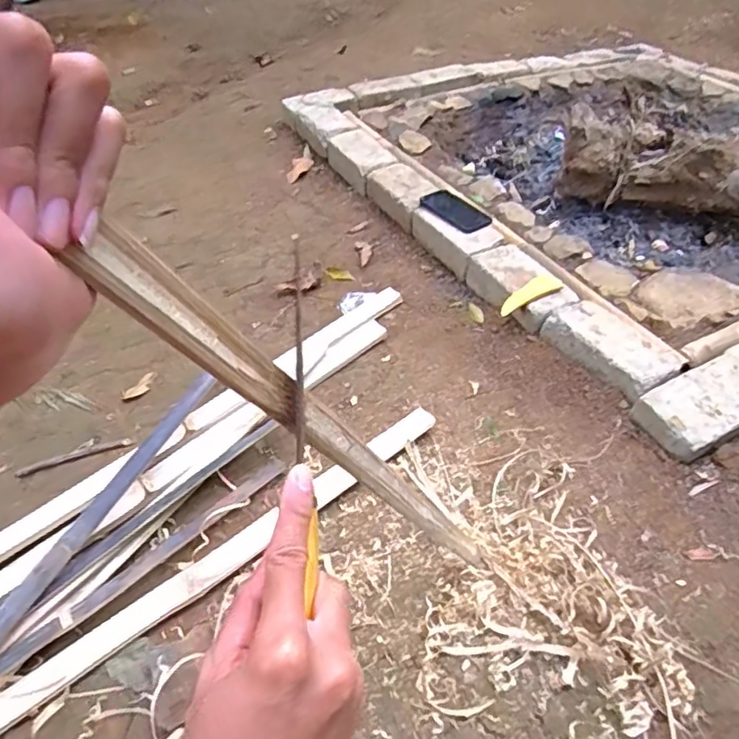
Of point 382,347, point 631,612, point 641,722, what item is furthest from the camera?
point 382,347

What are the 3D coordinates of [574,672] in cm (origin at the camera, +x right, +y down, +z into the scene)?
(22.5, 33.3, 65.2)

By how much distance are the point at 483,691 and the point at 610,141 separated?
49.00 inches

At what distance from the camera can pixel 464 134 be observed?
1.742 m

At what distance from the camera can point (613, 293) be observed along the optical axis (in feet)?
3.666

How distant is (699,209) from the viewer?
4.536ft

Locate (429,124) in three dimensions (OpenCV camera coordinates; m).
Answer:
(0.175, -0.711, 1.718)

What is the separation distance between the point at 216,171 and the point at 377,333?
75.6 centimetres

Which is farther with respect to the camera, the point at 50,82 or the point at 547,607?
the point at 547,607

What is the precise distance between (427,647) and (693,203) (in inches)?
47.66

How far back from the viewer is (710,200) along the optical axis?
1.359m

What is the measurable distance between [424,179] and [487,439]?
28.88 inches

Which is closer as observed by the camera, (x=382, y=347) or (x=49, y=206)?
(x=49, y=206)

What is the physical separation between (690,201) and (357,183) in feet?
2.558

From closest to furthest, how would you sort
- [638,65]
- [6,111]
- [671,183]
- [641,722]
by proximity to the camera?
[6,111] < [641,722] < [671,183] < [638,65]

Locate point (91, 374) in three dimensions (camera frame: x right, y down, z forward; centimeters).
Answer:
(-49.2, 0.9, 105.0)

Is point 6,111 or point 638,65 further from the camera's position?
point 638,65

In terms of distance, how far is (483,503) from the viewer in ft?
2.658

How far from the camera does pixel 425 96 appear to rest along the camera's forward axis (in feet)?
5.937

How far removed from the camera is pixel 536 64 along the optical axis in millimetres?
1963

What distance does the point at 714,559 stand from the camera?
0.750m

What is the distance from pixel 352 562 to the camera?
753 millimetres

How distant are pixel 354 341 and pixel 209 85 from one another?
1.585 meters
